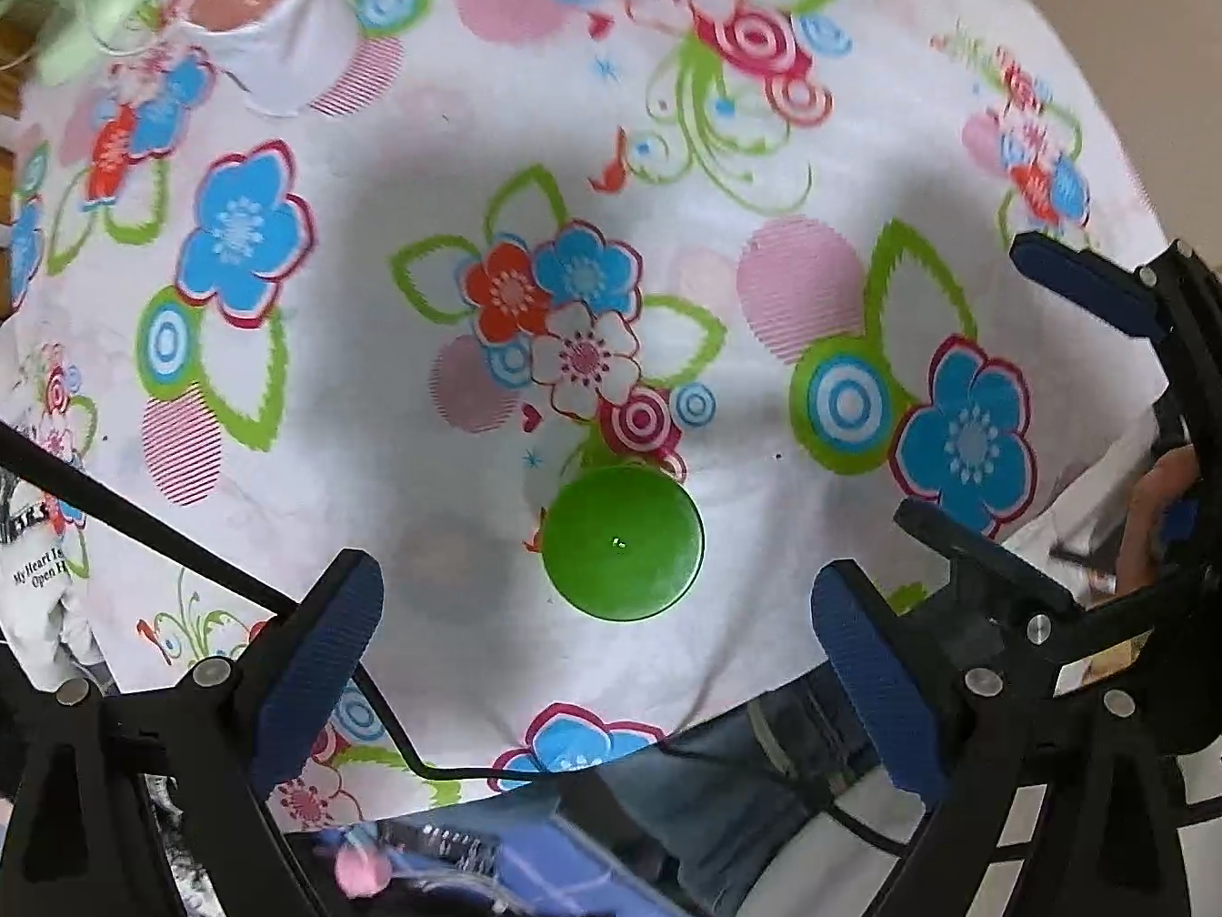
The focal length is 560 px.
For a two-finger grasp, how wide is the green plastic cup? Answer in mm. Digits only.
49
